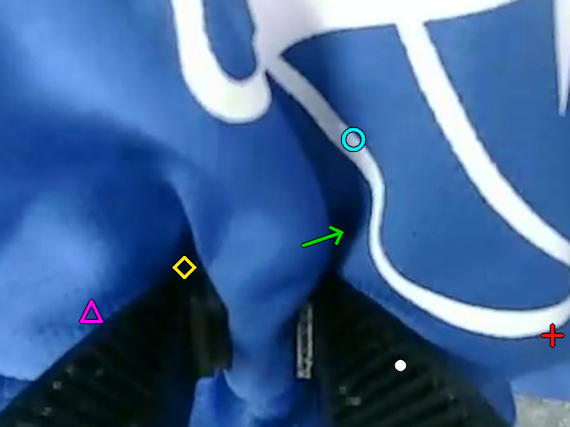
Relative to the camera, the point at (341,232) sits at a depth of 120 mm.
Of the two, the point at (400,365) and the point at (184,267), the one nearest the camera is the point at (400,365).
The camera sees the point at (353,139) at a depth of 111 mm.
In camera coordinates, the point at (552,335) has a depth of 123 mm.
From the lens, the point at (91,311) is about 123 mm away.
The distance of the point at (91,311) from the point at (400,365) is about 52 mm.
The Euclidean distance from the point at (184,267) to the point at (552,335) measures 61 mm.
